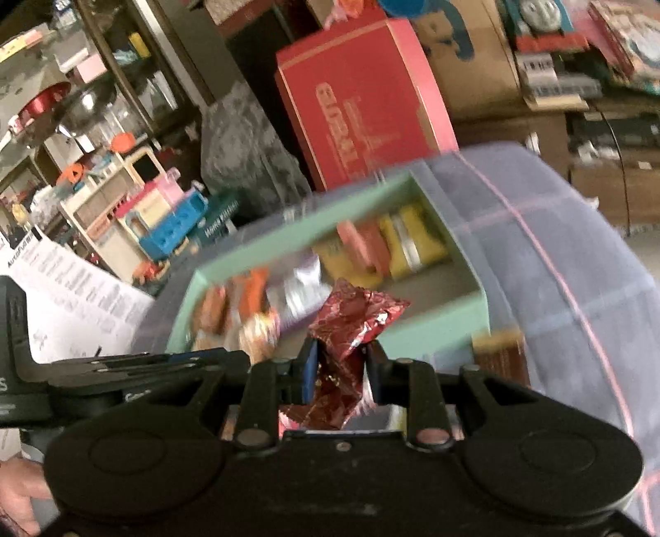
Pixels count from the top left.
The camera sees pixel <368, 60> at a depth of 53.4cm.
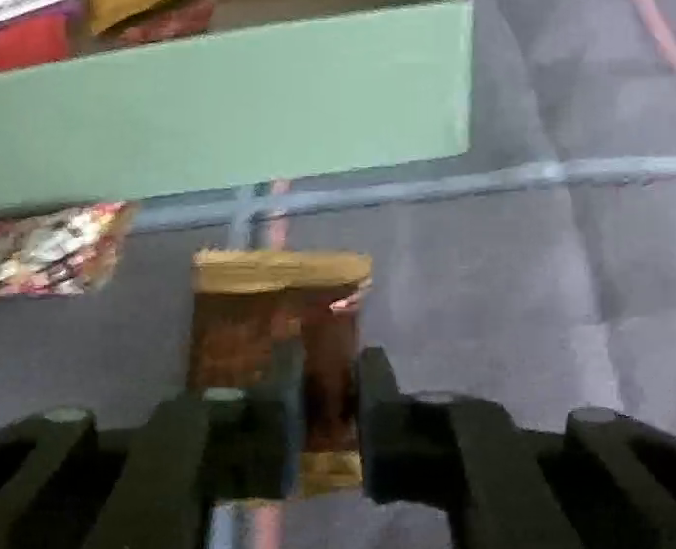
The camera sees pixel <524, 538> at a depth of 6.4cm.
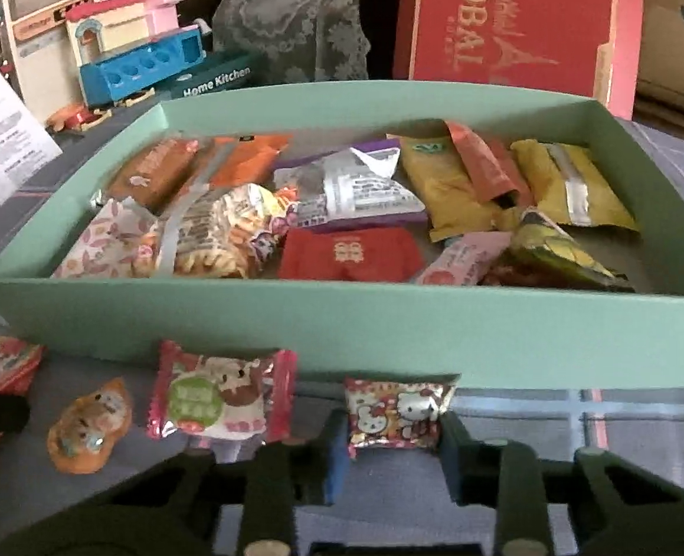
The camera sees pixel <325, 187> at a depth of 24.3cm.
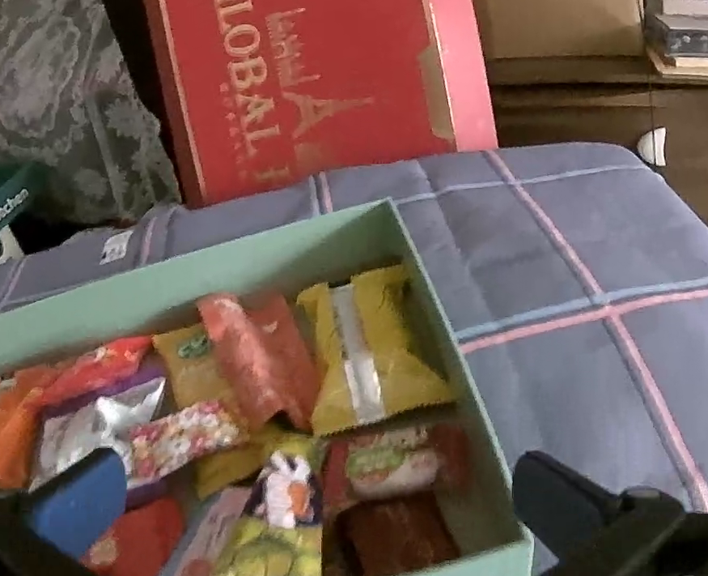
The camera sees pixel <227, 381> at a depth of 32.6cm.
